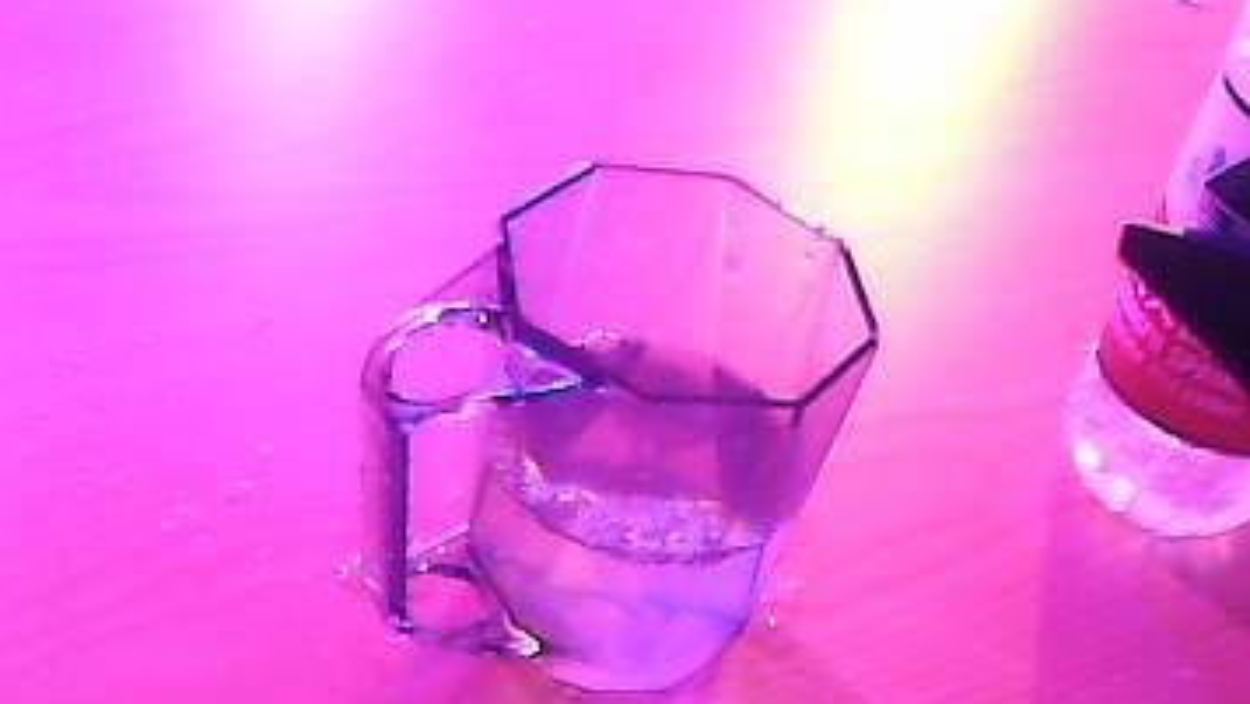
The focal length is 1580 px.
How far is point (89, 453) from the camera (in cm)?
39.8
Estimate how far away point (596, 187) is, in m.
0.352
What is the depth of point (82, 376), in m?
0.416
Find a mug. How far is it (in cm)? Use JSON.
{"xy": [607, 411], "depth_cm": 30.8}
